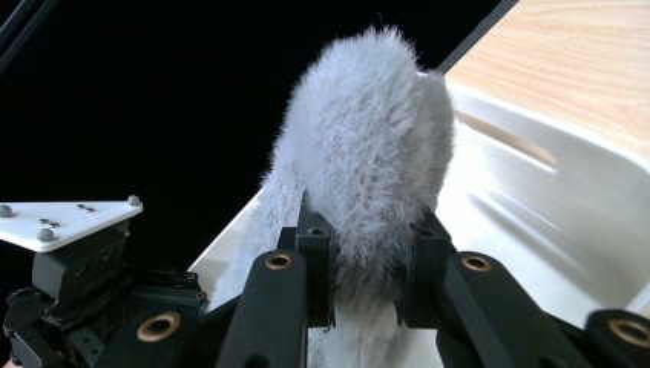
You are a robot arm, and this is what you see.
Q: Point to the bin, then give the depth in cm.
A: (x=535, y=200), 21.0 centimeters
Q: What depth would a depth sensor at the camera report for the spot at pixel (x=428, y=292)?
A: 7.7 centimeters.
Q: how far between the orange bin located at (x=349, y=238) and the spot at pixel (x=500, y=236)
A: I'd need a view that shows the orange bin, and this one doesn't.
